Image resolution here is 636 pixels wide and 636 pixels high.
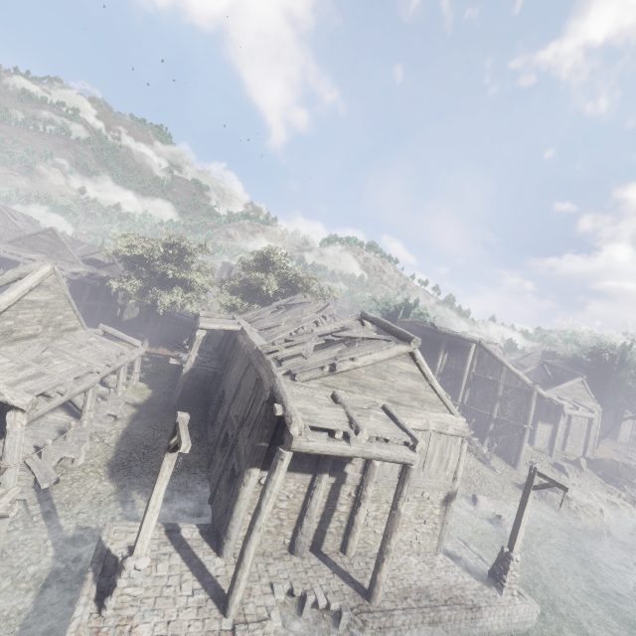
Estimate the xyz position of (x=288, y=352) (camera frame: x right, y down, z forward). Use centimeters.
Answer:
(-118, 138, 1284)

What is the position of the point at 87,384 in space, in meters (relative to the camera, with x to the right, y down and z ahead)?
(-9.14, 2.63, 12.63)

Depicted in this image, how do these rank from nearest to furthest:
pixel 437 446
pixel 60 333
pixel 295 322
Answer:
pixel 437 446
pixel 60 333
pixel 295 322

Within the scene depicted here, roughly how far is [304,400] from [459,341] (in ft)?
69.8

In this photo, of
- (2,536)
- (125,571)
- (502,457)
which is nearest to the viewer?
(125,571)

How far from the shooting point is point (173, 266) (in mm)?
27750

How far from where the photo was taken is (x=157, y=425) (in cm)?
1723

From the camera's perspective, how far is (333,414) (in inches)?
393

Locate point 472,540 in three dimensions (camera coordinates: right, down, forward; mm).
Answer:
(8056, 11579, 16578)

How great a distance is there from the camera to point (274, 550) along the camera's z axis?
36.5ft

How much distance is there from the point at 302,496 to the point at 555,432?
99.5 ft

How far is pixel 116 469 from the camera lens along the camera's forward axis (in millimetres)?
13922

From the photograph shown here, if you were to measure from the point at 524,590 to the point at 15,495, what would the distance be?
1866 centimetres

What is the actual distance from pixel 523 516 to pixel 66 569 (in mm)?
16320

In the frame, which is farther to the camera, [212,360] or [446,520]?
[212,360]

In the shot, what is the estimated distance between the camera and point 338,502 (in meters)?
12.0

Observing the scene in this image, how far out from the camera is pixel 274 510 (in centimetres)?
1103

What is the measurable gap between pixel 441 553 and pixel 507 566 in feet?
8.40

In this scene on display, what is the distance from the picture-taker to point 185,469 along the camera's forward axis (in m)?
15.3

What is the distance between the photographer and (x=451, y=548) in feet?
48.6

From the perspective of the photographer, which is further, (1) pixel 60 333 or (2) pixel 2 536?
(1) pixel 60 333

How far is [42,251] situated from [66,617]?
122 ft

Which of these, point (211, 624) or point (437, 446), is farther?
point (437, 446)
